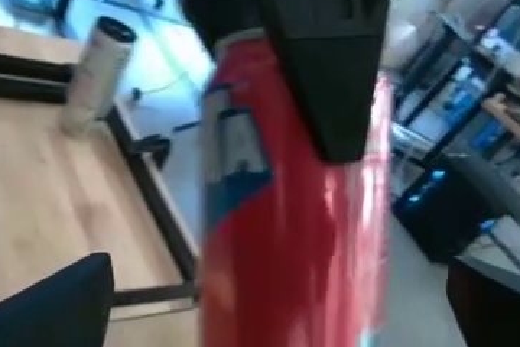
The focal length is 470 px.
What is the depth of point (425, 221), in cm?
284.4
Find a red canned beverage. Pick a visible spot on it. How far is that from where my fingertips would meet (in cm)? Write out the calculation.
Where the fingertips would meet: pixel (294, 272), depth ~ 10.9 cm
Red canned beverage: pixel (292, 266), depth ~ 13.9 cm
Ahead = object depth - fingertip depth = 13.9 - 10.9 = 3.0 cm
Right of the fingertips ~ 0.2 cm
Down from the fingertips ~ 0.4 cm
Distance = sqrt(ahead**2 + right**2 + down**2) = sqrt(3.0**2 + 0.2**2 + 0.4**2) = 3.0 cm
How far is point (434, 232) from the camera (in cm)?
278.9
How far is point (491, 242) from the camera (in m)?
2.881
